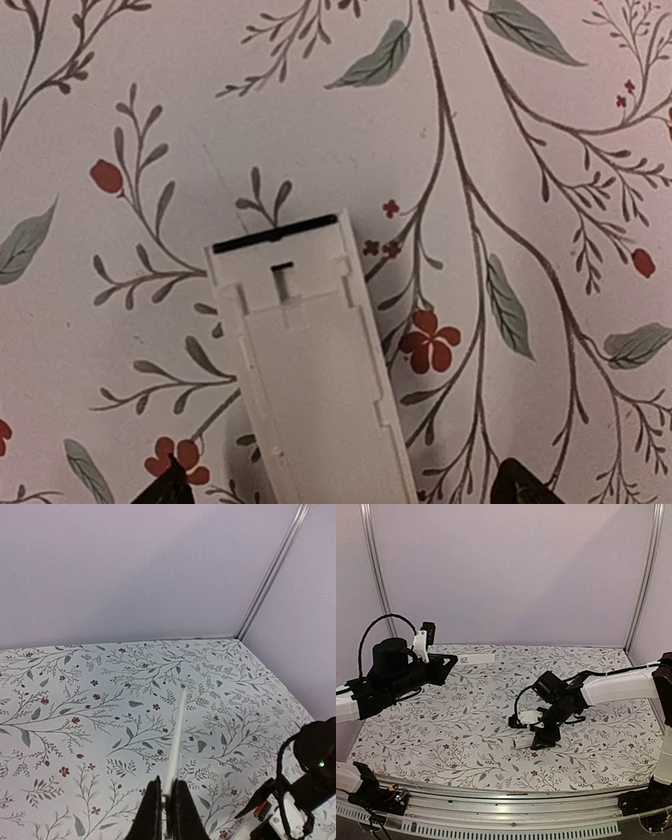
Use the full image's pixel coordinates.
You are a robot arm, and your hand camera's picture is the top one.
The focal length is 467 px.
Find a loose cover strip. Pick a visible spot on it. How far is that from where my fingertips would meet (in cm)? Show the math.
Where the fingertips would meet: at (342, 487), depth: about 9.3 cm
Loose cover strip: at (307, 376), depth: about 8.7 cm
Ahead = object depth - fingertip depth = 8.7 - 9.3 = -0.6 cm
Right of the fingertips: about -0.7 cm
Down from the fingertips: about -2.8 cm
Distance = sqrt(ahead^2 + right^2 + down^2) = sqrt((-0.6)^2 + (-0.7)^2 + (-2.8)^2) = 2.9 cm
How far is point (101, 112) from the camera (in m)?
0.109
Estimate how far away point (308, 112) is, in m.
0.110
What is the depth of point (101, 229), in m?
0.109
